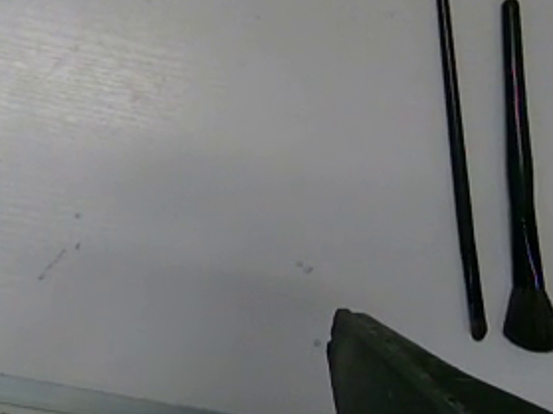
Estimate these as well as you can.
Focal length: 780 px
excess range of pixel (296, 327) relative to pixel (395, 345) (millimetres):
284
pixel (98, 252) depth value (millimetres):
387
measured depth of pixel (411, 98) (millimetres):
405
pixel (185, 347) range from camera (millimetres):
398
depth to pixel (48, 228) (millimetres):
382
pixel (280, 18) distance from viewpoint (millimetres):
392
